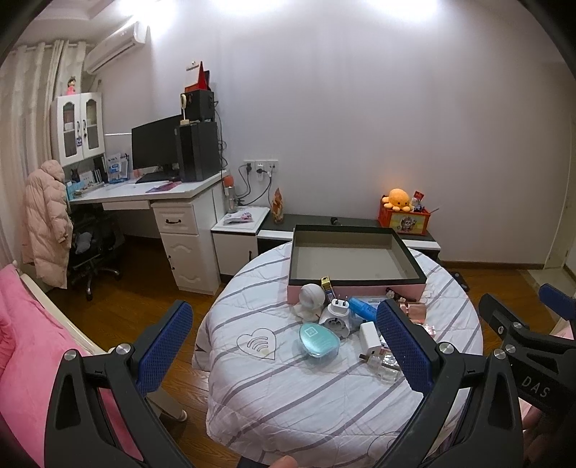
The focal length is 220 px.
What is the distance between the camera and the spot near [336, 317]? 0.337 metres
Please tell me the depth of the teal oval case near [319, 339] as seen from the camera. 0.305 metres
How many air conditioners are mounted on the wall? One
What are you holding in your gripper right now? Nothing
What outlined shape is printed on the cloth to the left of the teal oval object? A heart
